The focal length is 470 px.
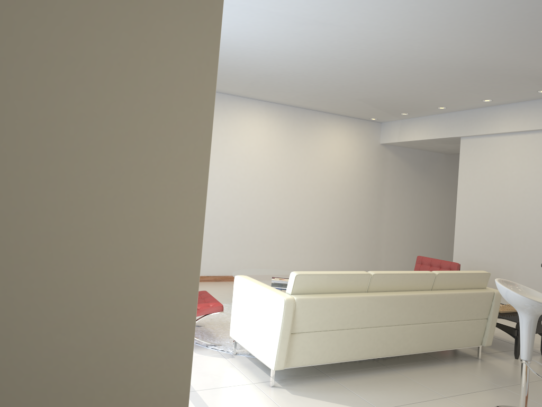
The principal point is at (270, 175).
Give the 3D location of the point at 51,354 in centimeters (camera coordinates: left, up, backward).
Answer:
(69, -56, -146)

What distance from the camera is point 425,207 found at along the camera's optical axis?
401 inches

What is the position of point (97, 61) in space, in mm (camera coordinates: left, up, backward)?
(567, 371, -1527)

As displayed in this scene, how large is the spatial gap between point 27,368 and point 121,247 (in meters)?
0.45

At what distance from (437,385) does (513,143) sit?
4.39m

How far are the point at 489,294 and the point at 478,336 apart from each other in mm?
459

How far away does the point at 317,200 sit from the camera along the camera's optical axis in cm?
888

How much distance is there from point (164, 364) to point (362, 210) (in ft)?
26.4

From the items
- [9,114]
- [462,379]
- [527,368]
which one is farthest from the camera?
[462,379]

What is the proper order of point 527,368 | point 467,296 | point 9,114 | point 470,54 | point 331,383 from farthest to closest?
point 470,54
point 467,296
point 331,383
point 527,368
point 9,114

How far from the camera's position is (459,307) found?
455 centimetres

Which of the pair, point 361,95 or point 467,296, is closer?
point 467,296

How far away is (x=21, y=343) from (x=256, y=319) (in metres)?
2.73

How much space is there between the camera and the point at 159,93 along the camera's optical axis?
5.32ft

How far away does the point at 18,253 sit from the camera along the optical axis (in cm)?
142

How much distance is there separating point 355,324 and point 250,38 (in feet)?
10.2

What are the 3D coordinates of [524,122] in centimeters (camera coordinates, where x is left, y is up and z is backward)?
(-370, 78, -685)

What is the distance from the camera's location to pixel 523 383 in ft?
11.4

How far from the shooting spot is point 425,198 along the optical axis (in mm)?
10197

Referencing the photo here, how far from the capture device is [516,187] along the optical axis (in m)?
6.95

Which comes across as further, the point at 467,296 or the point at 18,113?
the point at 467,296

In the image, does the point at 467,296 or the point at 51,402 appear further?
the point at 467,296

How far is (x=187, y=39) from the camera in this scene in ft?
5.48
